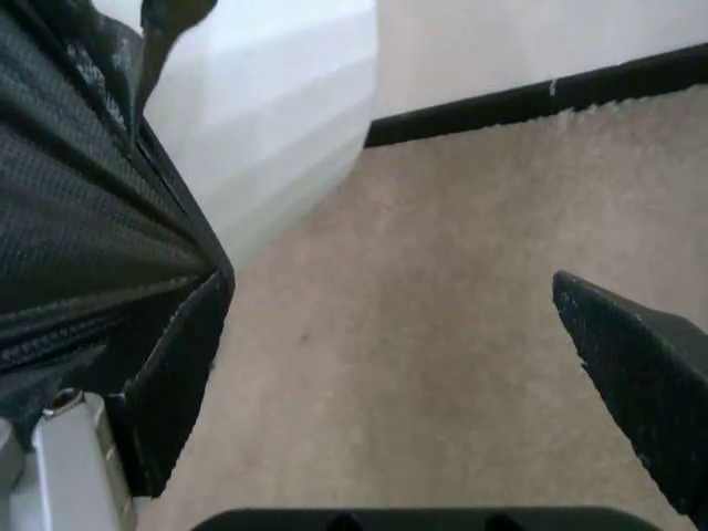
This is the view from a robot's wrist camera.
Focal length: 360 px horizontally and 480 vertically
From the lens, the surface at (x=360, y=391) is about 58.8 cm away.
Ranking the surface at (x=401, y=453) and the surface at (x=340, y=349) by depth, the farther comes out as the surface at (x=340, y=349).
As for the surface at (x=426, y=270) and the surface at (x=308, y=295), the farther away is the surface at (x=308, y=295).
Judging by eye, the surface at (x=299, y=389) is 64.6 cm from the camera.
